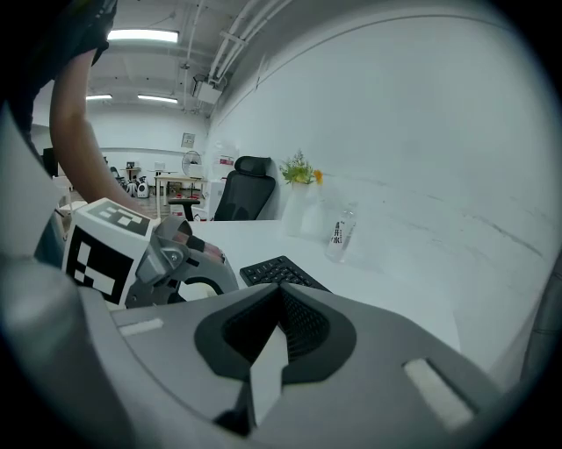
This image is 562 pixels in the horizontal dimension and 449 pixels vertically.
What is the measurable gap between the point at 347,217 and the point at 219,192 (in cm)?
146.2

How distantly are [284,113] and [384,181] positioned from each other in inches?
33.24

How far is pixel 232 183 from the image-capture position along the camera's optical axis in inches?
42.54

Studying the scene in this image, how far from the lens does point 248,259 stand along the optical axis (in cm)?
36.8

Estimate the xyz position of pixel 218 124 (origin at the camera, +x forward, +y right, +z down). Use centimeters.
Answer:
(269.8, -158.4, -243.9)

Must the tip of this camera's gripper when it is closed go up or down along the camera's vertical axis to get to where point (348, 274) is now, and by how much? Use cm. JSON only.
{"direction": "down", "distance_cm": 11.9}

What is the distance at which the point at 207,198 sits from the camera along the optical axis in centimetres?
150.2

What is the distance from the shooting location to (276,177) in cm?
91.0

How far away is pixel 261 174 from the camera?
91.8cm

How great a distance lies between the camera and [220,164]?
1.419 meters

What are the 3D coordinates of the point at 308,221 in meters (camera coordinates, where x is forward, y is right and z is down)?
(0.704, 0.144, -0.001)

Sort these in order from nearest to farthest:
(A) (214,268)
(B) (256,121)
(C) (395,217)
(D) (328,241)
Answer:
(A) (214,268), (C) (395,217), (D) (328,241), (B) (256,121)

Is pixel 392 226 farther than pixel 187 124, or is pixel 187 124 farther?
pixel 187 124

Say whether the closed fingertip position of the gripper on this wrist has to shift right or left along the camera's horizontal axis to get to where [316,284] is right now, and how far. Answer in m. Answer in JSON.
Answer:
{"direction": "right", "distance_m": 0.085}

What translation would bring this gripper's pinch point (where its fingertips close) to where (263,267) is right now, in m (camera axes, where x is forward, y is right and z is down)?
(0.205, -0.036, 0.058)

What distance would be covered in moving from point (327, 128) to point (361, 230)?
52.6 cm

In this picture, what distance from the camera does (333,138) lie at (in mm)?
559

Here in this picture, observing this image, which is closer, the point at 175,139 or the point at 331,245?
the point at 331,245

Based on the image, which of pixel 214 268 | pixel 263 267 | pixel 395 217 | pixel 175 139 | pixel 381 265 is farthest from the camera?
pixel 175 139

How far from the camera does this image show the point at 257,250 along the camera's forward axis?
0.424 m

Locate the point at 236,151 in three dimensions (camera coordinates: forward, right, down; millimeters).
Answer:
(1493, -559, -874)

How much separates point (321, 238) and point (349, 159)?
389 mm

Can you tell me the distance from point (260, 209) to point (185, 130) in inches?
214.39

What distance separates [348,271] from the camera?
15.90 inches

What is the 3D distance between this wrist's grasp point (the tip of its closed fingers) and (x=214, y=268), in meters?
0.075

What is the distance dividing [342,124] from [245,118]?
1.354m

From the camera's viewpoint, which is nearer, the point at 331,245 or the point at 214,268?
the point at 214,268
